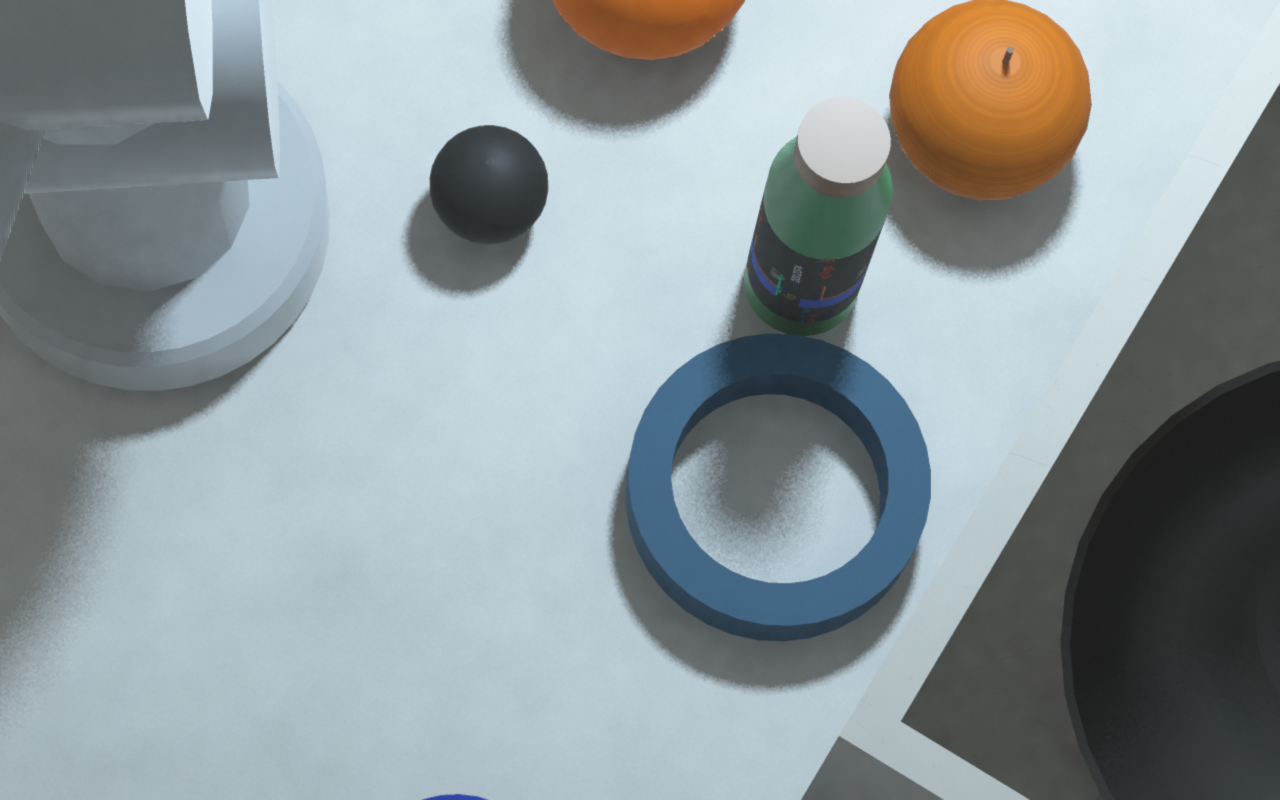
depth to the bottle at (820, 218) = 38.2 inches
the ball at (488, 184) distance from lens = 40.8 inches
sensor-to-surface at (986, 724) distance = 40.4 inches
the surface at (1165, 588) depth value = 37.2 inches
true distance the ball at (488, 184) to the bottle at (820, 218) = 5.2 inches
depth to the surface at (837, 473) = 41.5 inches
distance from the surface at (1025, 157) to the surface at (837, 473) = 5.1 inches
